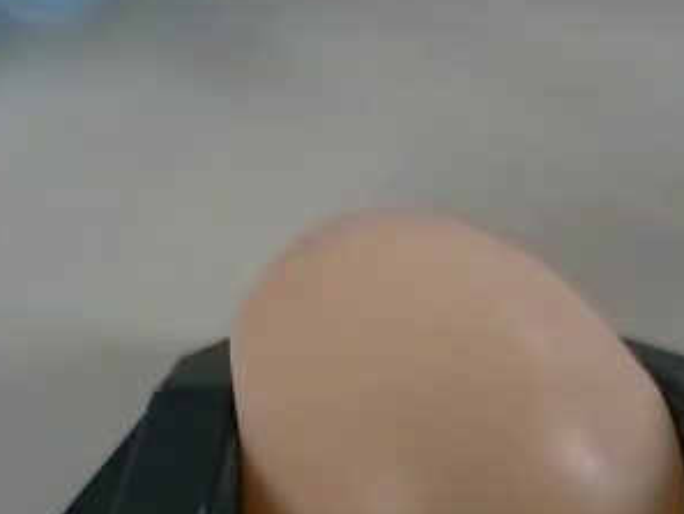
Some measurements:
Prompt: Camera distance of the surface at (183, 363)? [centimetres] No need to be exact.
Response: Estimated at 8 cm.

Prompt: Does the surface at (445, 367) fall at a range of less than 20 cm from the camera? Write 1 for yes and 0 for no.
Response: 1

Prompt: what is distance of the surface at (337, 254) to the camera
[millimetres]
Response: 79 mm or so.

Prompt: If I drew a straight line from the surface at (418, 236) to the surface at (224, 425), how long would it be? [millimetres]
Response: About 24 mm, straight-line.

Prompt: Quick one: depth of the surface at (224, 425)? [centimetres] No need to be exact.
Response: 7 cm.

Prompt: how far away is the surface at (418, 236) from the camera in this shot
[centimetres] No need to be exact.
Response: 8 cm.

